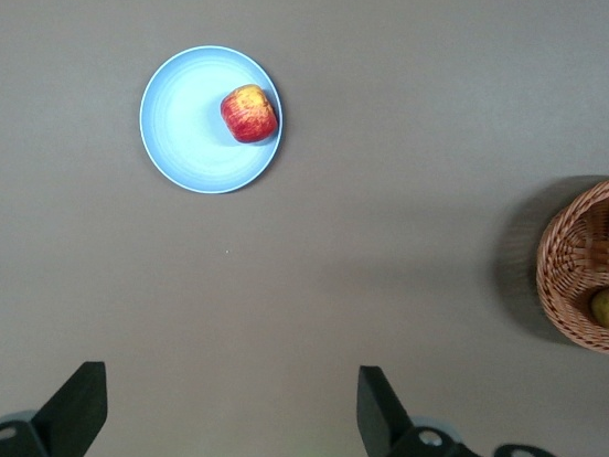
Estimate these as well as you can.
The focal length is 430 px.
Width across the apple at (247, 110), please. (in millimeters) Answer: Looks like 61 mm.
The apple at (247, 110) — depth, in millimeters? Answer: Around 534 mm.
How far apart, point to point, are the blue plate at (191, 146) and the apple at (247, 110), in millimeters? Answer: Around 121 mm.
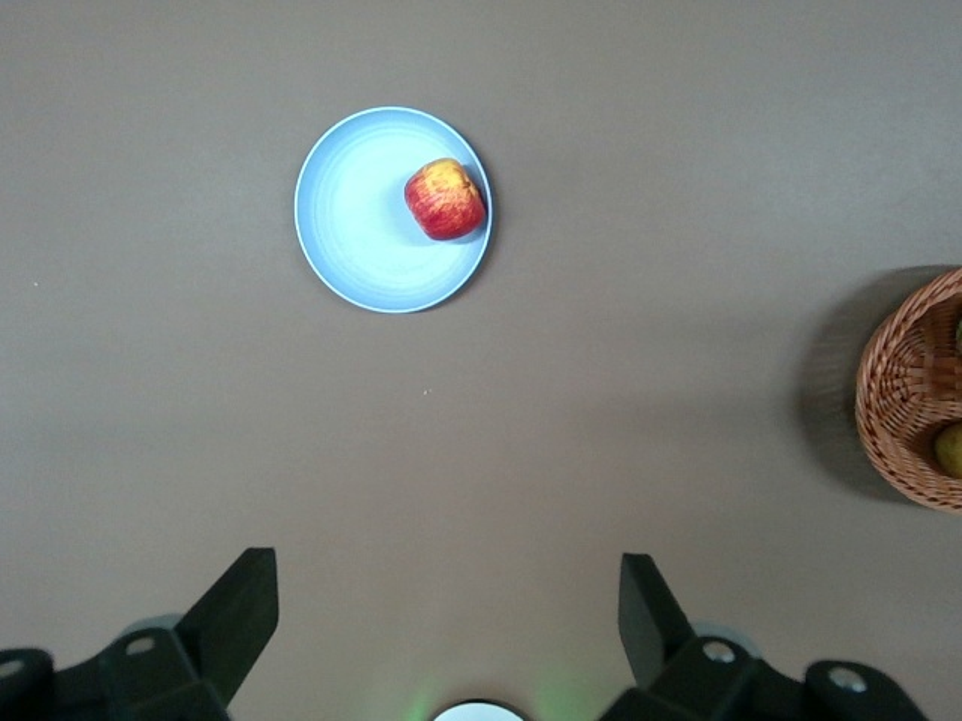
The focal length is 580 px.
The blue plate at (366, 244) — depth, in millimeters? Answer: Around 603 mm.
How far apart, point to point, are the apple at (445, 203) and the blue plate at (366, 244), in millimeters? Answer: Around 122 mm.
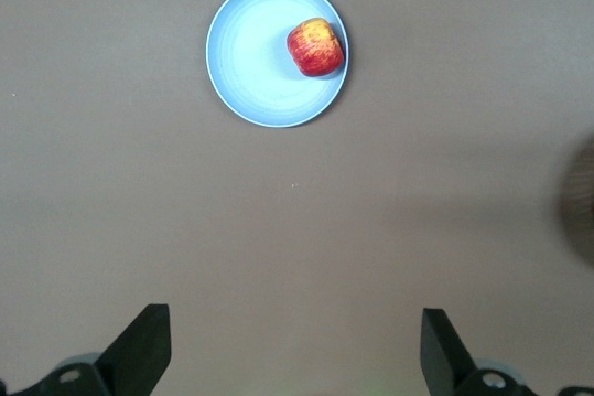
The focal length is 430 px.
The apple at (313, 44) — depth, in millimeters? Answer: Around 532 mm.
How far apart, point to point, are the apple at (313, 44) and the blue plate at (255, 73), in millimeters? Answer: Around 120 mm.
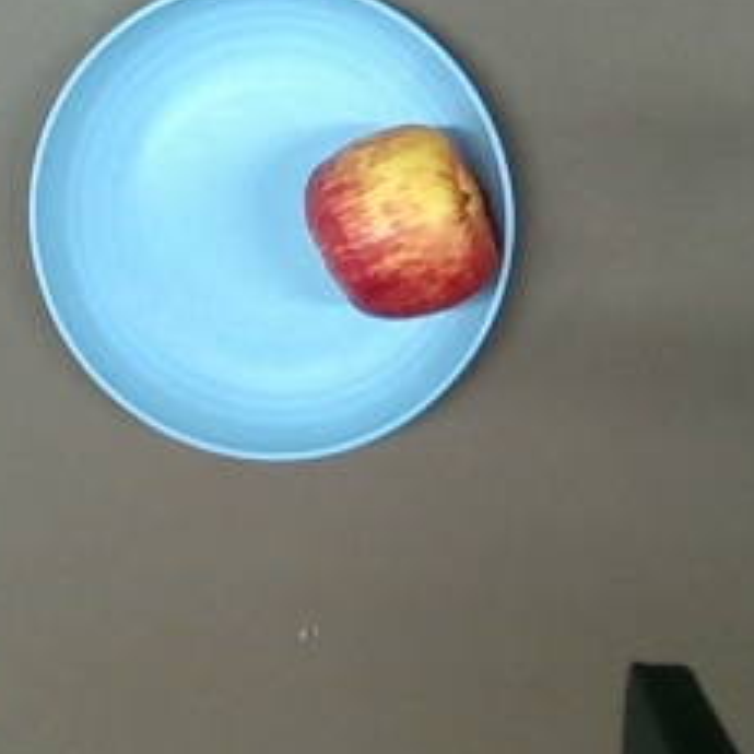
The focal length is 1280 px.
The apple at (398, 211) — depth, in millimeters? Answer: Around 461 mm.
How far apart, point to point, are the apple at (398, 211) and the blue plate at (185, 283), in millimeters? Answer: Around 125 mm.
